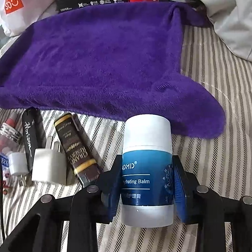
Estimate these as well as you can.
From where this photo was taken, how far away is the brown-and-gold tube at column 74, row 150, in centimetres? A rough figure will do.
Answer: 12cm
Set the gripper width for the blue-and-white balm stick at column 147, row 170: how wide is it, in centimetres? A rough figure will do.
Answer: 3cm
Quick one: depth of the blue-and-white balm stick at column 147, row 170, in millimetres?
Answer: 89mm
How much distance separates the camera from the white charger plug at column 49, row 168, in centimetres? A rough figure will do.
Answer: 10cm
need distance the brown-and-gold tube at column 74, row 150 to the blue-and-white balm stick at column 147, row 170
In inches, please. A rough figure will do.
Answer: 3in
